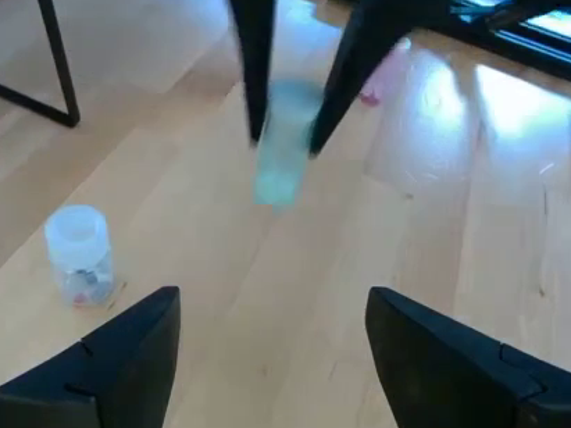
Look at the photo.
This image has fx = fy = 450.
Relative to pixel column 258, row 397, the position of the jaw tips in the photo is higher.
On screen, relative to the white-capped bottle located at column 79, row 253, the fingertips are lower.
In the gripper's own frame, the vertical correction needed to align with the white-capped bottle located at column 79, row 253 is 3.3 cm down.
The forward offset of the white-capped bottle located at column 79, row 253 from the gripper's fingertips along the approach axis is 12.1 cm.
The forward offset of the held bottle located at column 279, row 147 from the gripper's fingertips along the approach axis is 11.1 cm.
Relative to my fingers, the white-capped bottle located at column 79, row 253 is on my left.
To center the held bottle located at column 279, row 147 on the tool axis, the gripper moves 1.1 cm right and 2.3 cm up.
